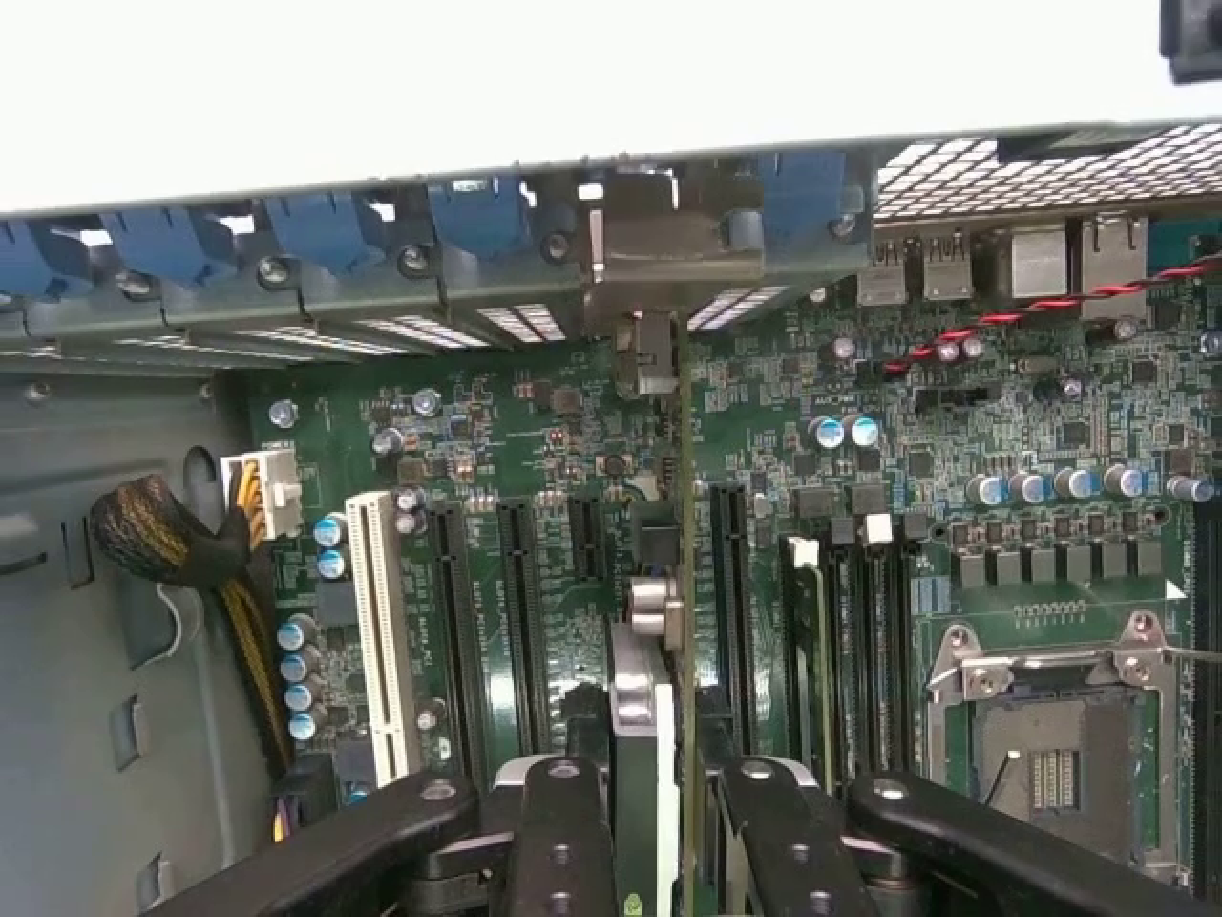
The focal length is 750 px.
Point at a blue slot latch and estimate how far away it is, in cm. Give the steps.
Position in the image: (325, 228)
Edges: (273, 233), (384, 233)
Apparent size = 384 - 273 = 111 px
Actual size ~ 1.4 cm
Distance from the camera = focal length * actual size / apparent size = 750 * 1.4 / 111 = 9.5 cm
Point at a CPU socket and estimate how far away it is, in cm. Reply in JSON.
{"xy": [1039, 726], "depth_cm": 22.6}
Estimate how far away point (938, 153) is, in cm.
12.7
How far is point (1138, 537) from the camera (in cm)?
22.2
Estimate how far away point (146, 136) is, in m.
0.066
